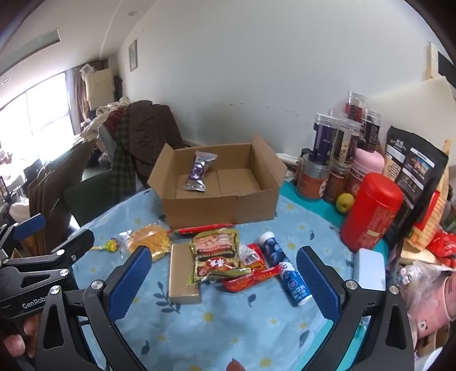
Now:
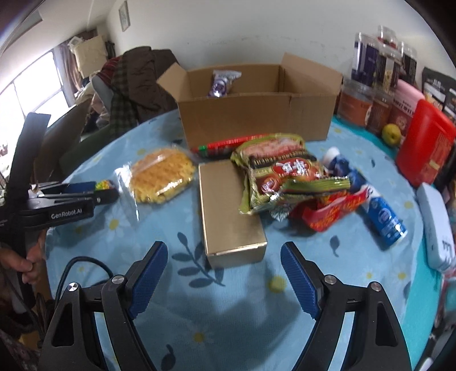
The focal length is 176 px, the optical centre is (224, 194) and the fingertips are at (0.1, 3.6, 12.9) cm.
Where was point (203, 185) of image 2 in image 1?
[172, 259]
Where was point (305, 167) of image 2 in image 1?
[223, 263]
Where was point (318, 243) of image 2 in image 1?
[240, 297]
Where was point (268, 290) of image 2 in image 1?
[202, 319]
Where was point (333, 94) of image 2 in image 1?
[279, 185]
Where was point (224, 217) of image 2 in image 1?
[182, 278]
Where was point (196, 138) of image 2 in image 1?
[173, 221]
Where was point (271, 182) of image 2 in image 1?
[203, 270]
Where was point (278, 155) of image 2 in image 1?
[211, 253]
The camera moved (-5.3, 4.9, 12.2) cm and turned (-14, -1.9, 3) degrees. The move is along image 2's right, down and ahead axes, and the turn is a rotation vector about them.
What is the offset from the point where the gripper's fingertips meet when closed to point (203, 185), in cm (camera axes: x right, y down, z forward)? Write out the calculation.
Same point in image 1: (172, 259)
Lens distortion: too large to triangulate
Estimated depth ≈ 16.1 cm
Right of the camera = (x - centre x) · depth / focal length = (203 - 224) · 16.1 / 176 = -1.9 cm
Down from the camera = (y - centre y) · depth / focal length = (185 - 194) · 16.1 / 176 = -0.8 cm
From the fingertips = (right, down, depth) - fingertips = (-1.9, -0.8, 16.1) - (0.1, 3.6, 12.9) = (-2.0, -4.4, 3.2) cm
Between the fingers? no
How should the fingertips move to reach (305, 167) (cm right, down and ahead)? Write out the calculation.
Same point in image 1: (223, 263)
Lens distortion: too large to triangulate
Estimated depth ≈ 11.3 cm
Right of the camera ≈ 5.7 cm
Down from the camera ≈ -1.9 cm
From the fingertips = (right, down, depth) - fingertips = (5.7, -1.9, 11.3) - (0.1, 3.6, 12.9) = (5.6, -5.5, -1.6) cm
Between the fingers? no
